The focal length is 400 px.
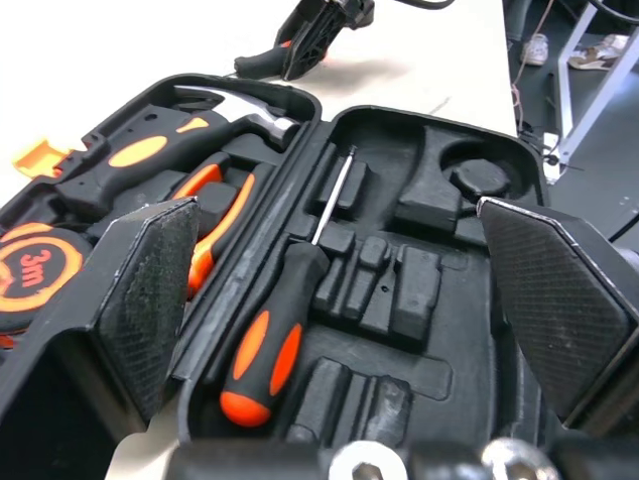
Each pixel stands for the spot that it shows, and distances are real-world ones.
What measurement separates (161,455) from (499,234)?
165 millimetres

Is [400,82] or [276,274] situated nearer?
[276,274]

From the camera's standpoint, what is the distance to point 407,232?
0.238m

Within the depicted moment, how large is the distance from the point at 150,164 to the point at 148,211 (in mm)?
175

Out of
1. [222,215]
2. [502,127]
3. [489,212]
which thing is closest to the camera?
[489,212]

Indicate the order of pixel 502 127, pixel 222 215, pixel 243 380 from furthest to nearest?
pixel 502 127 → pixel 222 215 → pixel 243 380

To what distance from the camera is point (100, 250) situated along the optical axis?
65 millimetres

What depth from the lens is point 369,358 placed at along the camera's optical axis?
0.195 meters

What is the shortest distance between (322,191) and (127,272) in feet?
0.617

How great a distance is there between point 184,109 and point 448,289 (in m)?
0.228

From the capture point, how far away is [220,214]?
0.223 m

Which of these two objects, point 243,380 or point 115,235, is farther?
point 243,380

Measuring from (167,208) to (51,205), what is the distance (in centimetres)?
19.2

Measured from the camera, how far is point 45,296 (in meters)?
0.182

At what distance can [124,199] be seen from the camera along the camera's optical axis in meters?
0.229

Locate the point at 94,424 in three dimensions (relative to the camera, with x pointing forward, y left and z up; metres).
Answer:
(0.060, 0.034, -0.028)

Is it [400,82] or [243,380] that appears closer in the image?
[243,380]

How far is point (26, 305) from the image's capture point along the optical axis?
0.583 feet

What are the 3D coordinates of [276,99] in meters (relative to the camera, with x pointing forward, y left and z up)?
(0.287, 0.031, 0.102)

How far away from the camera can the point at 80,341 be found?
0.055 metres

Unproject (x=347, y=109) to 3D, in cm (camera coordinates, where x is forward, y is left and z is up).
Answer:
(27.3, -1.9, 9.0)

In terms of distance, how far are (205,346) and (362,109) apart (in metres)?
0.188

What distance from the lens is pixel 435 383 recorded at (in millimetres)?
189
